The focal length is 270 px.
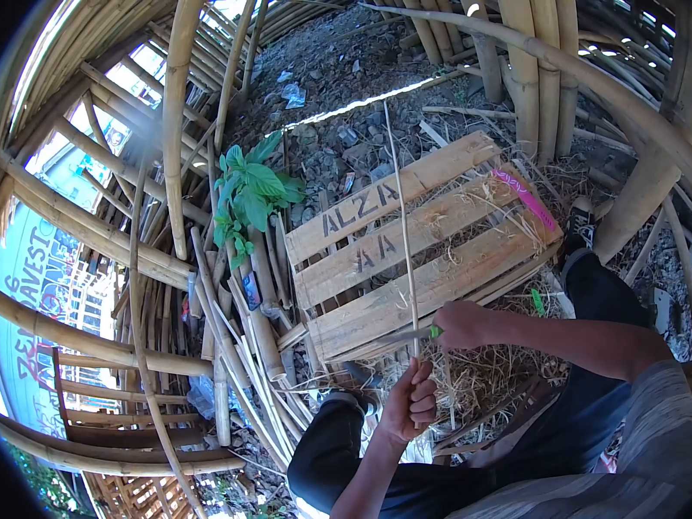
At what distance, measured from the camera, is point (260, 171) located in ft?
3.348

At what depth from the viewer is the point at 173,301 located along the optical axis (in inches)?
56.82

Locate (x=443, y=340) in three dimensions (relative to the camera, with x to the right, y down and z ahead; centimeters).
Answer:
(14.5, 12.3, 36.6)

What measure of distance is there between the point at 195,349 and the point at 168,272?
49.7 centimetres

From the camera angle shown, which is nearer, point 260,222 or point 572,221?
point 572,221

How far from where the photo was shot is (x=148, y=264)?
1.106 meters

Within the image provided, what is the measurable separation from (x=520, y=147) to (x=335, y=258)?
30.76 inches

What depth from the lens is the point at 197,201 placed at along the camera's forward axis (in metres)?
1.679

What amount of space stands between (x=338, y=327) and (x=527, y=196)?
500 mm

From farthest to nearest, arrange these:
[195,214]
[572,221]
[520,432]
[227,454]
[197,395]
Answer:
[195,214] > [197,395] > [227,454] > [572,221] > [520,432]

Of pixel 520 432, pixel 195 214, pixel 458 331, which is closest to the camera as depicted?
pixel 458 331

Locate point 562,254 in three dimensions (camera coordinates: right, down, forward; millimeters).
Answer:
(617, -13, 575)

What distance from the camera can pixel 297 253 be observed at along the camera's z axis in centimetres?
66.5

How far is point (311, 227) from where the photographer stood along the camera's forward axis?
0.675 meters

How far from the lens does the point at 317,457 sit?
400mm

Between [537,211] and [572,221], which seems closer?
[537,211]

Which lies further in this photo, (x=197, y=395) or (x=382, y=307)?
(x=197, y=395)

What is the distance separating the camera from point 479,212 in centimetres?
49.9

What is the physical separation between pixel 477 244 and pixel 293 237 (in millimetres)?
451

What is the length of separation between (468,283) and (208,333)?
1129mm

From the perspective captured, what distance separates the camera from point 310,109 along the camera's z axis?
1.568 meters

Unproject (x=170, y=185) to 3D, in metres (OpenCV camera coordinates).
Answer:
(-0.637, -0.259, 0.778)

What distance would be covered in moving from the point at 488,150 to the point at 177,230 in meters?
1.205
